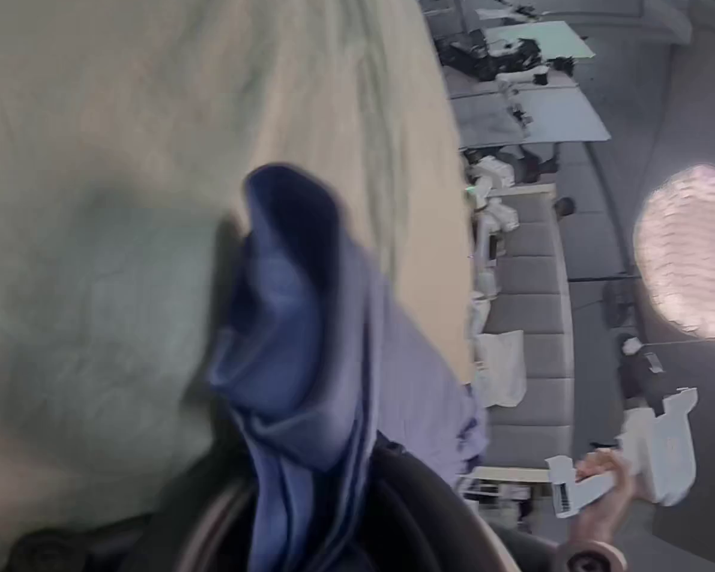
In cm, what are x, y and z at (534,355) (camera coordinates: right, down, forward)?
(63.5, 24.3, 110.3)

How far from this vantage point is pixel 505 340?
43.78 inches

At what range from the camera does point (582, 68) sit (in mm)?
4415

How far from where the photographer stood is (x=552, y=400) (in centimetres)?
101.5

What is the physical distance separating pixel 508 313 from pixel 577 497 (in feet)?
3.062

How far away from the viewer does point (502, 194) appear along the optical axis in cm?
141.5

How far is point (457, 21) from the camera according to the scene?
3157 millimetres

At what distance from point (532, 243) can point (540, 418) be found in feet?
2.216

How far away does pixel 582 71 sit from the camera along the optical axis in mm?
4399

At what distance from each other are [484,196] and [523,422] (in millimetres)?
773

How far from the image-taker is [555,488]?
1.140 ft

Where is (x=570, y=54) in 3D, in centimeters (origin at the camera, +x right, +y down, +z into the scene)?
(234.9, -244.5, 264.9)

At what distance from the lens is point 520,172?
11.612ft

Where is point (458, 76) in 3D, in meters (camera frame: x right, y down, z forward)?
(1.248, -2.477, 3.468)

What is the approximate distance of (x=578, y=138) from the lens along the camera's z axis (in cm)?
241.2

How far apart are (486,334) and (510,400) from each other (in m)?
0.237

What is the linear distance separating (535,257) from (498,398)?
58.5cm

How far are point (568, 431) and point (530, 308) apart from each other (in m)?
0.466
